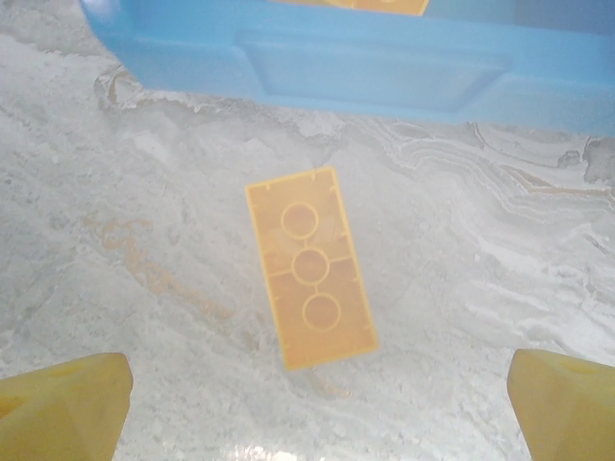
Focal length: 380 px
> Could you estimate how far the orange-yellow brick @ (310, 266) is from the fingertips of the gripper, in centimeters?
~4.4 cm
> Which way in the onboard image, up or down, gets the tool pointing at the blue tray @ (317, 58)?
up
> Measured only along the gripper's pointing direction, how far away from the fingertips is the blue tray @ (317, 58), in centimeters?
~4.7 cm
